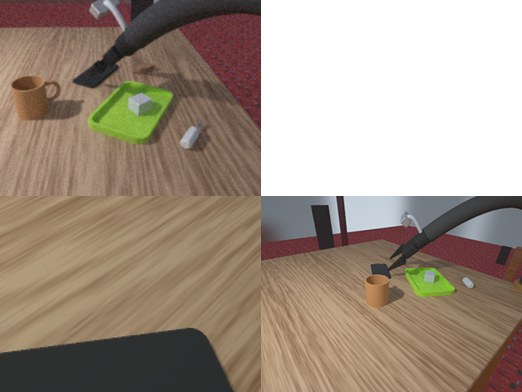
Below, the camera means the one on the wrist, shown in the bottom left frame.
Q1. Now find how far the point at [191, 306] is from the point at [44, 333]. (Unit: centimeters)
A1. 11.0

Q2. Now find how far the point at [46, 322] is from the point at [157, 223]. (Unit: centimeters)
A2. 14.1

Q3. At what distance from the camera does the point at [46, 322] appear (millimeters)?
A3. 258

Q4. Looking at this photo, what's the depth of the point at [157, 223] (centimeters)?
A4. 34.7

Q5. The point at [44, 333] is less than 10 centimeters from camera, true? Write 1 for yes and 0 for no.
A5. 0

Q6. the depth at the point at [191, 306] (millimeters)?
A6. 302

